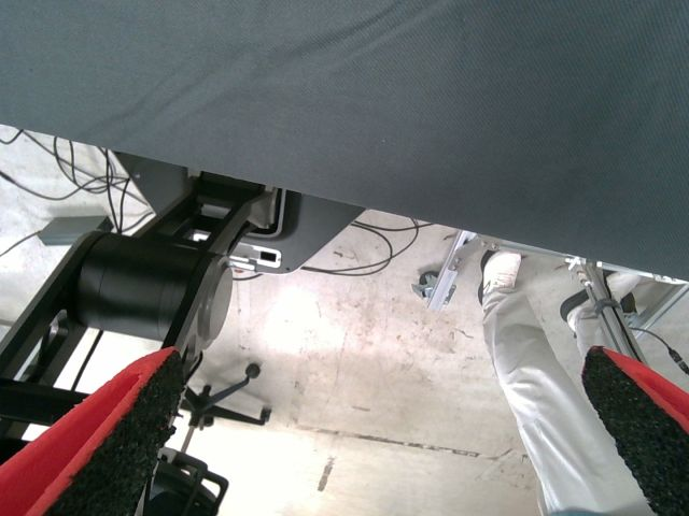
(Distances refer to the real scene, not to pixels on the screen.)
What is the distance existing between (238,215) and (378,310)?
862mm

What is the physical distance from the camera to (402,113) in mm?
173

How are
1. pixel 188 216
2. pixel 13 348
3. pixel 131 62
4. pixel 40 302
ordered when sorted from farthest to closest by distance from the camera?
pixel 188 216
pixel 40 302
pixel 13 348
pixel 131 62

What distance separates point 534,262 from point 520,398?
1.736ft

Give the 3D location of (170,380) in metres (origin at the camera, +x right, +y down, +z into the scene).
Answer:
(-0.039, 0.025, 0.090)

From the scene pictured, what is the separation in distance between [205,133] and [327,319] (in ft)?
4.494

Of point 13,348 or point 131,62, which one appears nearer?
point 131,62

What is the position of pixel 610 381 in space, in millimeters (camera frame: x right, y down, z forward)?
(56, 25, 87)

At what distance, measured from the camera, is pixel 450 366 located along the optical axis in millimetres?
1651

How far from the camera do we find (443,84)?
16.3 centimetres

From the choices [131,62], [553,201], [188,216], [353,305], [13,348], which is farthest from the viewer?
[353,305]

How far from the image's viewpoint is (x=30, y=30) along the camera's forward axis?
0.163 m

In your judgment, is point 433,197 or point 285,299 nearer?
point 433,197

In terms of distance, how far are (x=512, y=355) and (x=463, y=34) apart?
101.7cm

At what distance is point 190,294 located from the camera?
0.454 m

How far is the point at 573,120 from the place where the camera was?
16.8 cm

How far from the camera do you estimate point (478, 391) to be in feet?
5.714

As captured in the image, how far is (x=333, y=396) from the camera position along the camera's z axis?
186.3 centimetres

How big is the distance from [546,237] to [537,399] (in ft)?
2.744

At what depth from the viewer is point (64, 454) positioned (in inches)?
2.52

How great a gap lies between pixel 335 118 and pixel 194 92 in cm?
6.1

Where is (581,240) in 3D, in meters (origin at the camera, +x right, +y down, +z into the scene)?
(0.118, -0.013, 0.208)

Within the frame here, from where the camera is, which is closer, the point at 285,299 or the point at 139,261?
the point at 139,261
